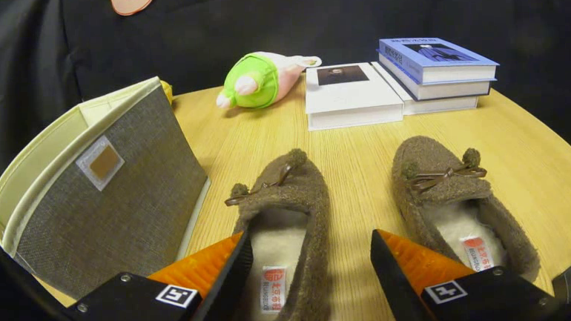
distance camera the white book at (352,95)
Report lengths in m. 0.399 m
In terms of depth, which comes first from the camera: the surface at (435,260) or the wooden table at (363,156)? the surface at (435,260)
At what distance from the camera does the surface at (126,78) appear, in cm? 76.4 cm
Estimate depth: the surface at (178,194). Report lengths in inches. 10.1 in
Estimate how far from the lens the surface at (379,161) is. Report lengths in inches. 11.6 in
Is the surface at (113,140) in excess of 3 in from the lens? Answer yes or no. yes
